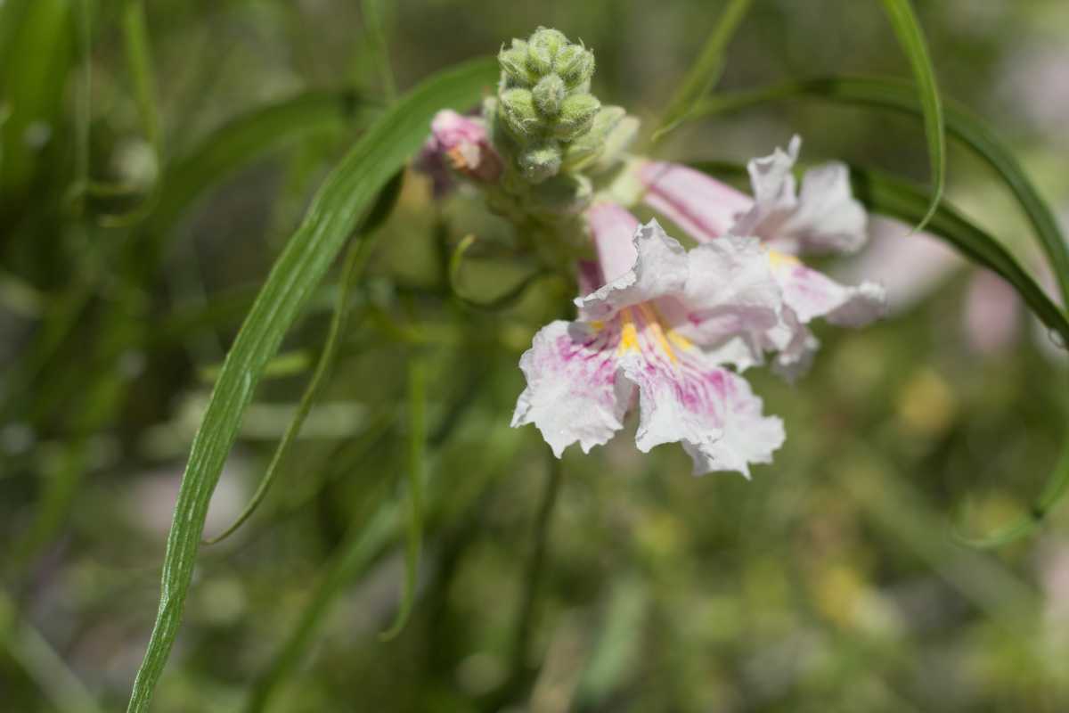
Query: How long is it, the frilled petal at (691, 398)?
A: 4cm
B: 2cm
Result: B
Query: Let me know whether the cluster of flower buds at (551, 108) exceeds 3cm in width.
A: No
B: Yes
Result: A
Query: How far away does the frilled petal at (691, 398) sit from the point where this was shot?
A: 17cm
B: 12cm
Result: A
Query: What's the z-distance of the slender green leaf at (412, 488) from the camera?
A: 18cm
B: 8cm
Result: A
